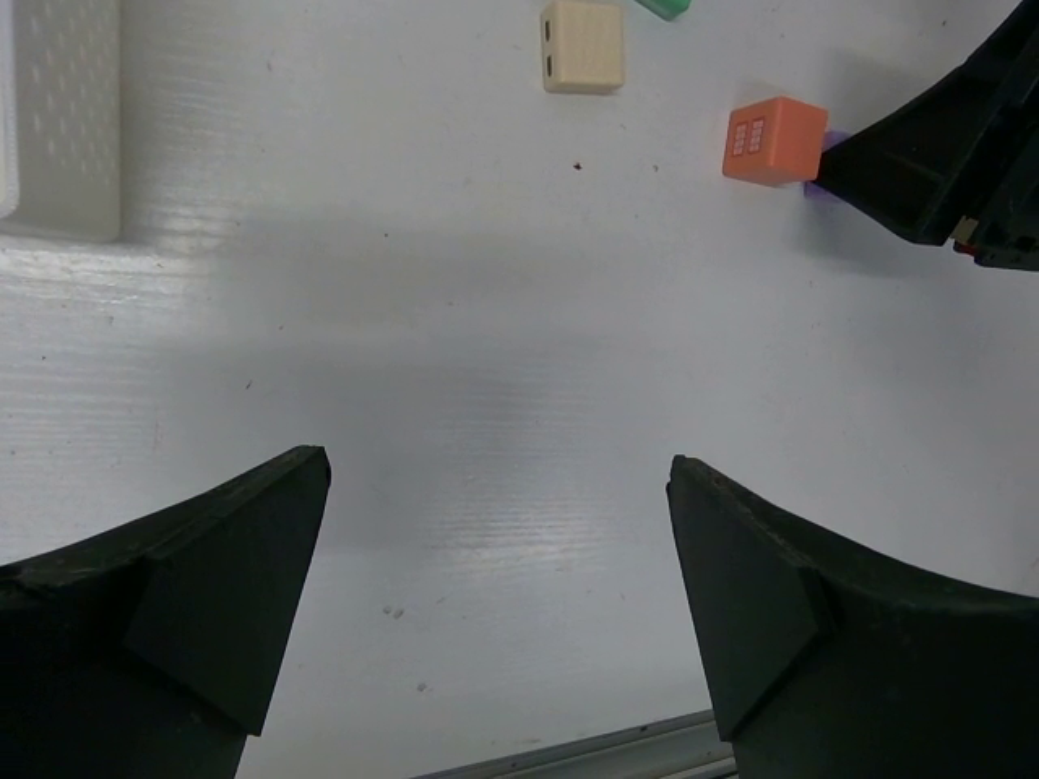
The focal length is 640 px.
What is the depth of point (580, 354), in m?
0.282
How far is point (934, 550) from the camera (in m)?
0.408
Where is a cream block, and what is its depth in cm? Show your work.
Position in the image: (583, 46)
Endpoints: (541, 47), (624, 47)
Span in pixels = 624 - 541 = 83 px
Physical span: about 3.3 cm
Distance from the camera = focal length * physical span / span in pixels = 640 * 3.3 / 83 = 25.4 cm
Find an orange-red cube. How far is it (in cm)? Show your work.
Position in the image: (773, 140)
Endpoints: (728, 133), (822, 149)
Span in pixels = sqrt((822 - 728)^2 + (149 - 133)^2) = 95 px
Physical span: about 4.1 cm
Distance from the camera = focal length * physical span / span in pixels = 640 * 4.1 / 95 = 27.6 cm
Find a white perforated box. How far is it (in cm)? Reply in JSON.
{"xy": [57, 114], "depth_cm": 13.7}
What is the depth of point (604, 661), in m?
0.318
